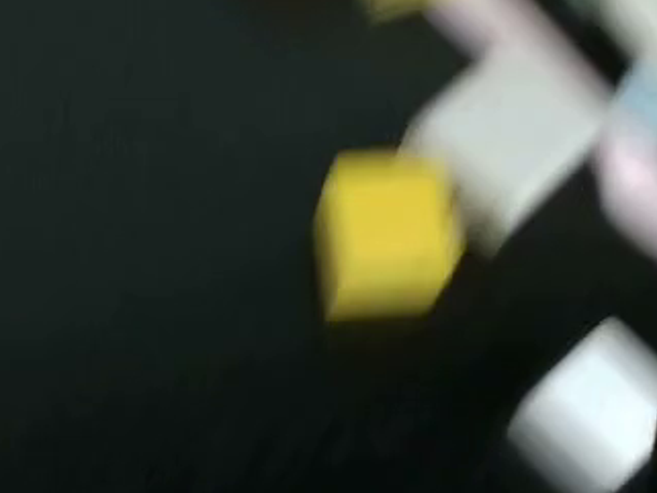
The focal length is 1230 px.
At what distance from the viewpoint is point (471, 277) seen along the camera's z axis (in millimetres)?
427

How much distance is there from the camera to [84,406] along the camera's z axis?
15.49 inches

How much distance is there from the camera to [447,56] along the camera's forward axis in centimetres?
46.5

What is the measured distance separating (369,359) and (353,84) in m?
0.106

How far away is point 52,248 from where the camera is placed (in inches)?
16.28

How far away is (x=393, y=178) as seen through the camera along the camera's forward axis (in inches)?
16.23

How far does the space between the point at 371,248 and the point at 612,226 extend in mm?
95

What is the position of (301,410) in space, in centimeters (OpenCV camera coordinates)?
(-0.9, 5.3, 40.1)

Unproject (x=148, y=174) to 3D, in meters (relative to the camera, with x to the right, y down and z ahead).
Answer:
(-0.063, -0.025, 0.429)

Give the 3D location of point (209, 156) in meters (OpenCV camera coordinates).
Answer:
(-0.042, -0.032, 0.435)

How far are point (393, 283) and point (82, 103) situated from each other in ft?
0.426

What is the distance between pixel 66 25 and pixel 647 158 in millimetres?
217

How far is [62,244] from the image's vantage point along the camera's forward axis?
16.31 inches

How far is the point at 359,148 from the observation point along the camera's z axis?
444mm

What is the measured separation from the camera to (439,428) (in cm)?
40.4

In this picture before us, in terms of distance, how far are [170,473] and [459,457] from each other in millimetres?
91

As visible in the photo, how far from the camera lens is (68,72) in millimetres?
442

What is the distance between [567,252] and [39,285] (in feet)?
0.595
